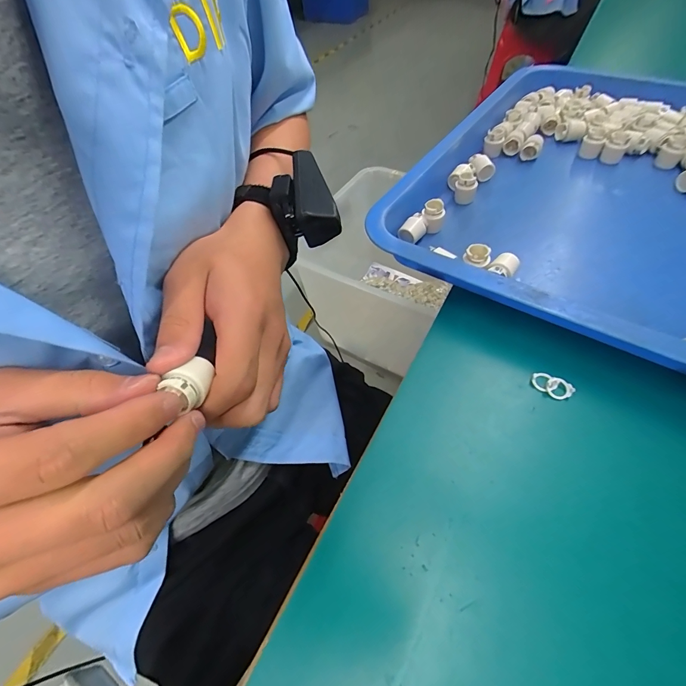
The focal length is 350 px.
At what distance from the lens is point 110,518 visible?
0.120 meters

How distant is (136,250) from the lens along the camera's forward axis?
15.3 cm

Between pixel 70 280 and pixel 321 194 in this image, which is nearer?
pixel 70 280

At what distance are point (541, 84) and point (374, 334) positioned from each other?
0.674 m

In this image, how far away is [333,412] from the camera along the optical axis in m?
0.410

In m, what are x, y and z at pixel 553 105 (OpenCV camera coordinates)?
(0.271, -0.305, 0.452)

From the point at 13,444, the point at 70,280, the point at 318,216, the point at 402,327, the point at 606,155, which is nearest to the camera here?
the point at 13,444

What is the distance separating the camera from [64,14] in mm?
118

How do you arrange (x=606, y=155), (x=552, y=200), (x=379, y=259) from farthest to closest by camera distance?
(x=379, y=259), (x=552, y=200), (x=606, y=155)

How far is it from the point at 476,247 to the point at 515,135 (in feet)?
0.714

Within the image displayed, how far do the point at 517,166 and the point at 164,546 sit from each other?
541 mm

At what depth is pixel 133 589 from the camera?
31.8 centimetres

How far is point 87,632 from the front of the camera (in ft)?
1.079

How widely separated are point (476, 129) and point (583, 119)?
0.135 meters

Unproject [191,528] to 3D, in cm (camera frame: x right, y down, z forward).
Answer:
(-14.4, 17.7, 33.5)

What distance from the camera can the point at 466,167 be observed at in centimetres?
38.6

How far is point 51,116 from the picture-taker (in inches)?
5.28

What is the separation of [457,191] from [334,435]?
0.294m

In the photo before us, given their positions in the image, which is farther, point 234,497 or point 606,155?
point 606,155

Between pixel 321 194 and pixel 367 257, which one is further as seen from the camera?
pixel 367 257

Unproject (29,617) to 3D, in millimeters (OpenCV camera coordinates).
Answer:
(-714, 624, 802)

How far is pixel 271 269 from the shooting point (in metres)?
0.236

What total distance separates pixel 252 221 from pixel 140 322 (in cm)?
11.2
